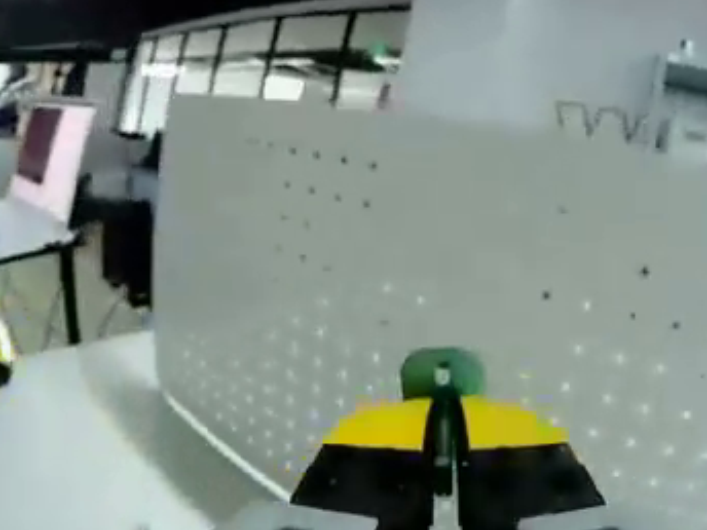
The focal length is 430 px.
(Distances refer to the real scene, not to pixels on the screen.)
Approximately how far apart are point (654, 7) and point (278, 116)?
2708 mm

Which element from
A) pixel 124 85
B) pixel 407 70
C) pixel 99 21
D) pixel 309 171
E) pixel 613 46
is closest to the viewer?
pixel 309 171

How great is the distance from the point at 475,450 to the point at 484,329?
0.581 feet

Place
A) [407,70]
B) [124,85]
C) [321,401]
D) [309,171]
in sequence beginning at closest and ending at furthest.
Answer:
[309,171]
[321,401]
[407,70]
[124,85]

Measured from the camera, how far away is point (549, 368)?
23.2cm

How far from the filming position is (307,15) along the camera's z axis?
391.0 cm

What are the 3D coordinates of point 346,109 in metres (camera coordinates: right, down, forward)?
(-0.007, -0.107, 0.291)

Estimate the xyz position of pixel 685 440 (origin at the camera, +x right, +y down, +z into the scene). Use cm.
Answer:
(18.3, 11.5, 18.6)

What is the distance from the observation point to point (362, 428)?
0.310ft

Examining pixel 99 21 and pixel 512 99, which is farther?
pixel 512 99

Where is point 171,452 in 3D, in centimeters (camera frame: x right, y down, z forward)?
(-20.9, 21.2, 42.5)

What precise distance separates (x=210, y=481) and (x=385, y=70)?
3650 mm

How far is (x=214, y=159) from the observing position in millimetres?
386

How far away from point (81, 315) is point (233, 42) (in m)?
3.709

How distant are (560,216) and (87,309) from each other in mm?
2811

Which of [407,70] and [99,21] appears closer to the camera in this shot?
[99,21]

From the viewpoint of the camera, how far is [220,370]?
422 mm

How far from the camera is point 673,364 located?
0.188 m

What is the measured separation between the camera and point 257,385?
38.9 centimetres

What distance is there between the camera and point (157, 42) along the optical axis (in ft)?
16.770

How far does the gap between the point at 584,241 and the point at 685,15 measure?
270.8 cm

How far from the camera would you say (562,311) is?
0.731ft

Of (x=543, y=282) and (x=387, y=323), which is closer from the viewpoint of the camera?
(x=543, y=282)
